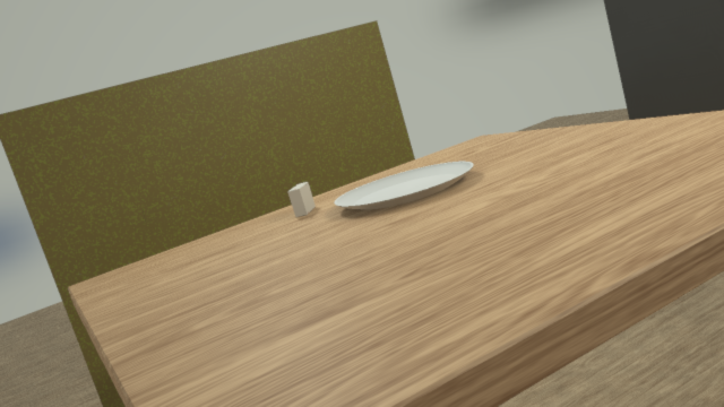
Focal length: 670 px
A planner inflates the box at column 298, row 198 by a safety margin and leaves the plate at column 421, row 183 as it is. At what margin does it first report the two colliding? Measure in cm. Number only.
5
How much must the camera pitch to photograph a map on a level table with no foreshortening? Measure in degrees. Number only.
80
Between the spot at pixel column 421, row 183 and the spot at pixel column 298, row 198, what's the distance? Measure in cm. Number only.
17
